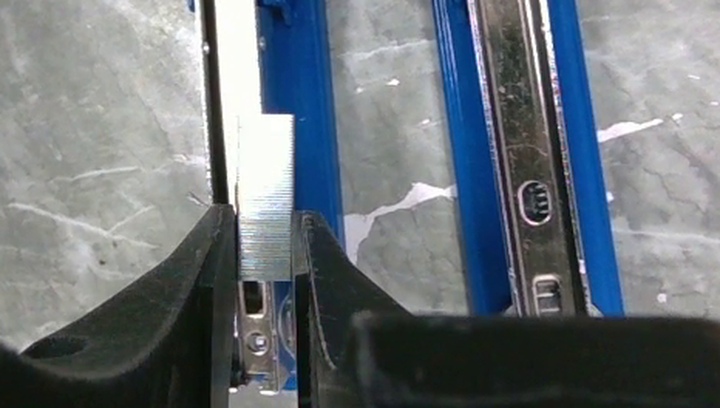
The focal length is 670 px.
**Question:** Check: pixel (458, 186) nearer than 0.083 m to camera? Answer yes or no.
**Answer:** No

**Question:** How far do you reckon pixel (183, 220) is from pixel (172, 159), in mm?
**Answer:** 18 mm

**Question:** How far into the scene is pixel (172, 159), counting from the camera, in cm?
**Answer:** 19.5 cm

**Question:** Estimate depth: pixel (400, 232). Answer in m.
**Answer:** 0.187 m

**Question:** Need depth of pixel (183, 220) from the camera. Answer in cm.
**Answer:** 19.8 cm

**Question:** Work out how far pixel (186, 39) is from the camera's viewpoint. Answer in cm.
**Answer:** 18.6 cm

